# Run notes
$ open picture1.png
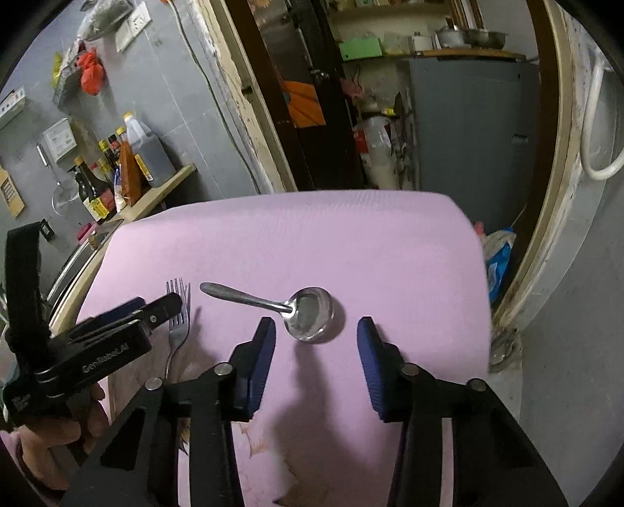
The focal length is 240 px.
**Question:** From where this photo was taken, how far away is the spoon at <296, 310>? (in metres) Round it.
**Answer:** In this image, the depth of the spoon at <296, 310> is roughly 0.13 meters.

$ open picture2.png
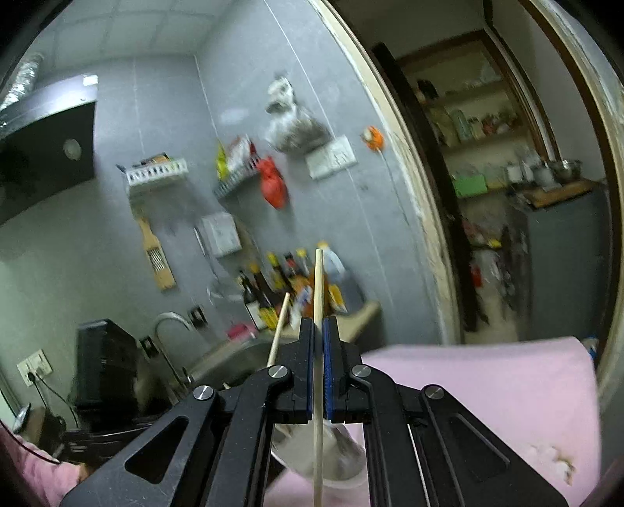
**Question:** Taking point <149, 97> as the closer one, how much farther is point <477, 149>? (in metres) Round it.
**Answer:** Along the optical axis, point <477, 149> is offset behind point <149, 97> by 0.64 meters.

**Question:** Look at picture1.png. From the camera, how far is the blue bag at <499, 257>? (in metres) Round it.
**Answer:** Judging by eye, the blue bag at <499, 257> is 0.70 meters from the camera.

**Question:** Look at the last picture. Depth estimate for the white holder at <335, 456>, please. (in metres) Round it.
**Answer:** From where the picture was taken, the white holder at <335, 456> is about 0.22 meters away.

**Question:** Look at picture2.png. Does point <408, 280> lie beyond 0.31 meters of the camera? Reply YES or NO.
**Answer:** YES

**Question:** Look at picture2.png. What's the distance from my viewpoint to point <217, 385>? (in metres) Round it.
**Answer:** Relative to the camera, point <217, 385> sits at a depth of 0.72 meters.

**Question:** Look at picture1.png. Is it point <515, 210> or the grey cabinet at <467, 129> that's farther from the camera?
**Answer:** Of point <515, 210> and the grey cabinet at <467, 129>, the one sitting further away is point <515, 210>.

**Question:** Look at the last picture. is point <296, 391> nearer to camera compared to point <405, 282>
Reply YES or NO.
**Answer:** YES

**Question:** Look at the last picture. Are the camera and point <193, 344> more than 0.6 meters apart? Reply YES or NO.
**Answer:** YES

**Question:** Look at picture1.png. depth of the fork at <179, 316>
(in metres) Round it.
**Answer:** The fork at <179, 316> has a depth from the camera of 0.17 meters.

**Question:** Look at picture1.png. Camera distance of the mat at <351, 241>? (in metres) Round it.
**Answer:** Measured from the camera, the mat at <351, 241> is 0.16 meters away.

